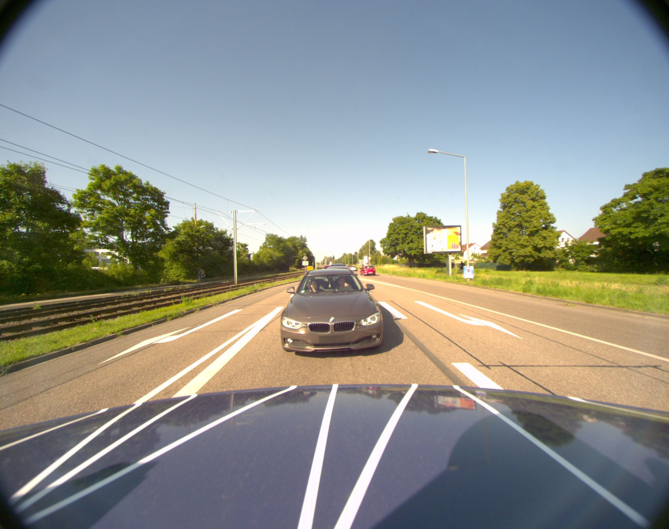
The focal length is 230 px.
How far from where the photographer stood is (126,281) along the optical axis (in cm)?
2246

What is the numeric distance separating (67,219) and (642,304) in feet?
101

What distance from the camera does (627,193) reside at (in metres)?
27.9

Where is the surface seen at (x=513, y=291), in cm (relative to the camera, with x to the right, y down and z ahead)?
(925, 127, 1223)

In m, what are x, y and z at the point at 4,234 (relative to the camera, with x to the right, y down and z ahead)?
(-20.73, -2.05, 14.68)

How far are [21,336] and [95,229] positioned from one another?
17993mm

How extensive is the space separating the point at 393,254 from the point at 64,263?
65094 millimetres

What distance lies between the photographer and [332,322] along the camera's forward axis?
12.1 feet

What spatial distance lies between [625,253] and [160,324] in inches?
2011

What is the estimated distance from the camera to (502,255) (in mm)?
39258

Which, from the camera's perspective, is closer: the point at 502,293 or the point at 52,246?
the point at 502,293

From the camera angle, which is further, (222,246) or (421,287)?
(222,246)

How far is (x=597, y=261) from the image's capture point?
34258 mm

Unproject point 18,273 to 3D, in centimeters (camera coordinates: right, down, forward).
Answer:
(-2094, 43, 1551)

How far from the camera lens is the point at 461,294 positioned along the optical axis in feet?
41.9

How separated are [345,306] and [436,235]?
73.9 feet

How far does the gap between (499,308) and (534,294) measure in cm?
399

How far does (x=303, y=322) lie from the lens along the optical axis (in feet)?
12.4

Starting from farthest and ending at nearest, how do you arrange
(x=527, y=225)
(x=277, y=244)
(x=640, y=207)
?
(x=277, y=244)
(x=527, y=225)
(x=640, y=207)

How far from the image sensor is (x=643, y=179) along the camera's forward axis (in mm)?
25611

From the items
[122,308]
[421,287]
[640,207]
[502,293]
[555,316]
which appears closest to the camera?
[555,316]

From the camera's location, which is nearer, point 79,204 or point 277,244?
point 79,204

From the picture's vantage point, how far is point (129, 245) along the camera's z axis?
2303 centimetres
